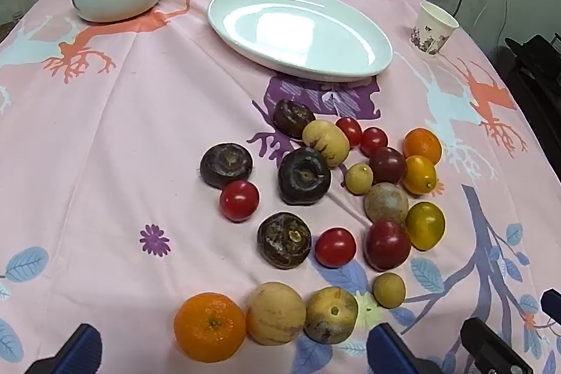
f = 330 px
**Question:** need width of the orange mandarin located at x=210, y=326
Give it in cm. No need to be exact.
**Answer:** Around 5 centimetres, I'd say.

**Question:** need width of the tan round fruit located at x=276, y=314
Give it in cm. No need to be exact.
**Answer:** Around 4 centimetres, I'd say.

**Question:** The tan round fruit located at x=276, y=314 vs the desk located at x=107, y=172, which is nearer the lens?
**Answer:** The tan round fruit sits closer.

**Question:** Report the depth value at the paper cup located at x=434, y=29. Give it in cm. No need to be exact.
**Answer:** It's about 36 centimetres away.

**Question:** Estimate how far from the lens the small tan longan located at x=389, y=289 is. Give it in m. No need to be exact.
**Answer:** The depth is 0.23 metres.

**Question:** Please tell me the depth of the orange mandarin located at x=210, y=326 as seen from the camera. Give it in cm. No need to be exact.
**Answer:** The camera is 19 centimetres from the orange mandarin located at x=210, y=326.

